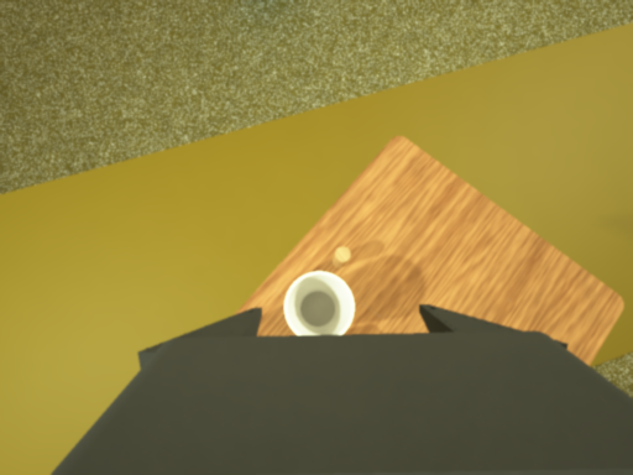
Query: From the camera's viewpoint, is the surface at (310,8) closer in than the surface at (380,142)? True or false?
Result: False
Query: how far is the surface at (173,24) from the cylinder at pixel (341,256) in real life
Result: Straight line: 1961 mm.
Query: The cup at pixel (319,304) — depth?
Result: The cup at pixel (319,304) sits about 478 mm away.
